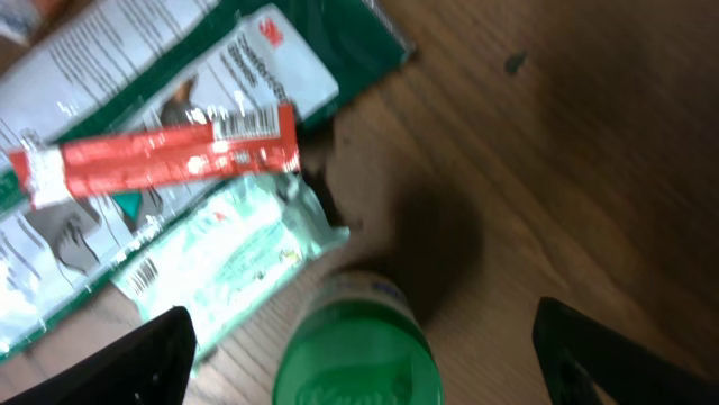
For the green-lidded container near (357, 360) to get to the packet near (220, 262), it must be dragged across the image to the left.
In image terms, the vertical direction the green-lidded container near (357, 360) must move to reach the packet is up.
